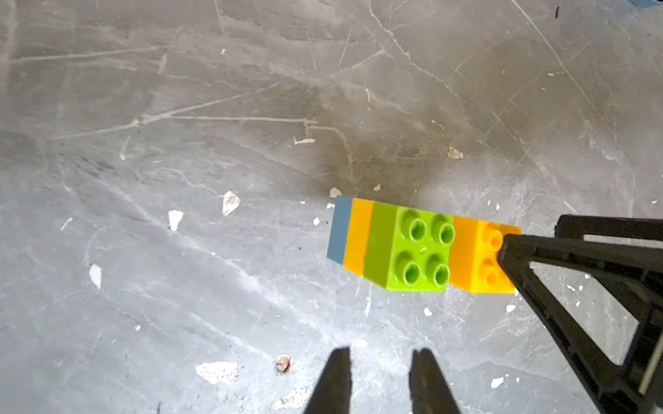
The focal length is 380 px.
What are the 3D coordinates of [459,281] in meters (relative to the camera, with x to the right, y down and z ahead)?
(0.069, 0.036, 0.199)

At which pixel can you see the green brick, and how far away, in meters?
(411, 254), 0.177 meters

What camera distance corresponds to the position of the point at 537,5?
30.8 centimetres

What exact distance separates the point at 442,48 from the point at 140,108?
211 mm

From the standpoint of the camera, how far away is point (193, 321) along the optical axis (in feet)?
0.75

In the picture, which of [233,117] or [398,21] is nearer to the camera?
[233,117]

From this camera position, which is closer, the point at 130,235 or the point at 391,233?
the point at 391,233

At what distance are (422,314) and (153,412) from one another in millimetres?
169

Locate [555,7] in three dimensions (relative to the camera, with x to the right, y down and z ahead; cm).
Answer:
(21.2, -17.6, 31.5)

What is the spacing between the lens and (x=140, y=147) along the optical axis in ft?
0.71

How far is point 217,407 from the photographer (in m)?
0.24

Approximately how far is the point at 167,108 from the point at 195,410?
15.8 cm

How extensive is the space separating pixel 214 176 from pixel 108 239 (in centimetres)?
5.9

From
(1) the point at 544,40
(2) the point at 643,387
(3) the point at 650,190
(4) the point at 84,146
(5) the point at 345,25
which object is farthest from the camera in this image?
(3) the point at 650,190

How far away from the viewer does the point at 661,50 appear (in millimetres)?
370

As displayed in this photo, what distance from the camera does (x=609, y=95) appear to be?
34.1 cm

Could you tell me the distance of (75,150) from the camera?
0.21 m

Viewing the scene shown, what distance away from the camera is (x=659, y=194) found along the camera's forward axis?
36.9 centimetres
